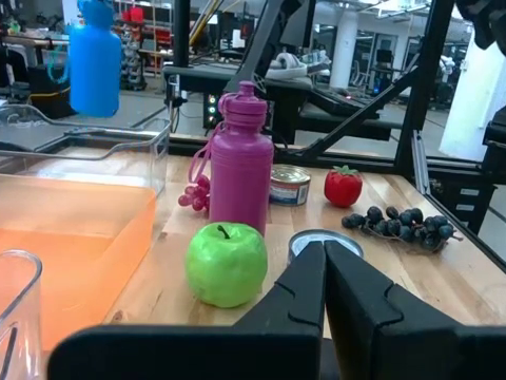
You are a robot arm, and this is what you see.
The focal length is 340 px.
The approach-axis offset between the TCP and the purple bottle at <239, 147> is 11 inches.
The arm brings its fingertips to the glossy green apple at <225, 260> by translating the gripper 3 inches left, 4 inches down and 6 inches forward.
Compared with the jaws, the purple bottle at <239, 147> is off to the left.
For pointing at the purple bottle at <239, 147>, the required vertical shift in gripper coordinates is down.
